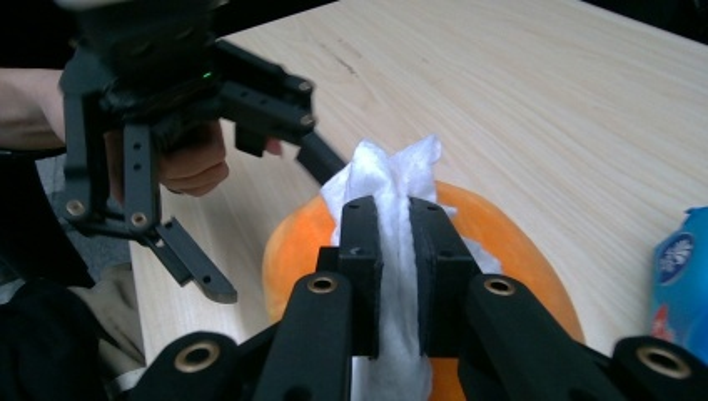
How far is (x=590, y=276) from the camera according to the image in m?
0.23

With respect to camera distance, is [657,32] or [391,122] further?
[657,32]

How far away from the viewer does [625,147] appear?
0.993 feet

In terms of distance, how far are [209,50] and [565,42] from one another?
41.5 cm

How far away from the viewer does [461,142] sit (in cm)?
32.5

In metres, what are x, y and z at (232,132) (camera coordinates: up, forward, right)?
(0.068, 0.366, -0.122)

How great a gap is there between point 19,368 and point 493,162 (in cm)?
38.6

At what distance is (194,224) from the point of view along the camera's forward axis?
290 mm

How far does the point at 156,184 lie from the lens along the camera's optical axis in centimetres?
15.1

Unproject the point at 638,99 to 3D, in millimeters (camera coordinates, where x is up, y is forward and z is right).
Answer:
(96, 343, 271)

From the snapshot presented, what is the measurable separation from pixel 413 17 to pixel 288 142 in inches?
15.82

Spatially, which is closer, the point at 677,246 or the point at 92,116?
the point at 92,116

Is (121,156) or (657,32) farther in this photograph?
(657,32)

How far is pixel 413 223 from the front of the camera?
0.294 ft

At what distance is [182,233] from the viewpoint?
0.14m

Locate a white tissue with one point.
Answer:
(384, 179)

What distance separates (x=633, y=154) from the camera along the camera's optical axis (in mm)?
297

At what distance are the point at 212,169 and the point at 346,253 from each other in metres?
0.18
